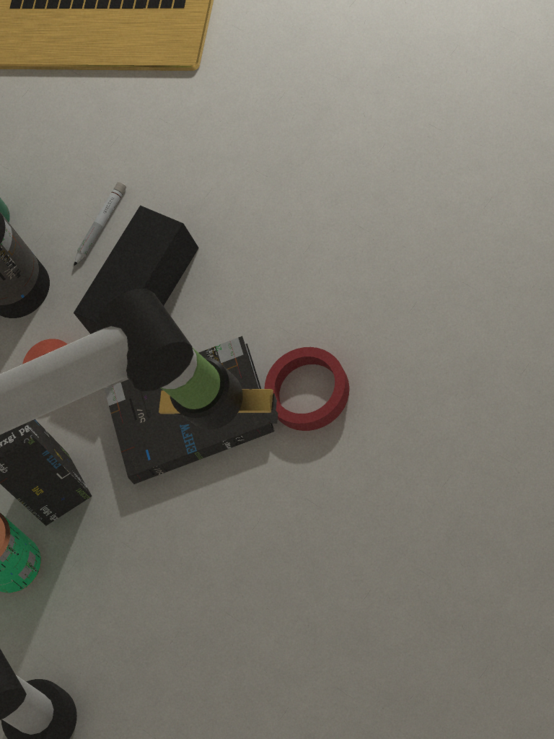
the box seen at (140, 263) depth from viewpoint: 7.8 ft.
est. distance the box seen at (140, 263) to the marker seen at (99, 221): 0.5 ft.
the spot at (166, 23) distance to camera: 8.5 ft.
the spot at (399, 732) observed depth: 7.0 ft.
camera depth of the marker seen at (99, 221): 8.2 ft.
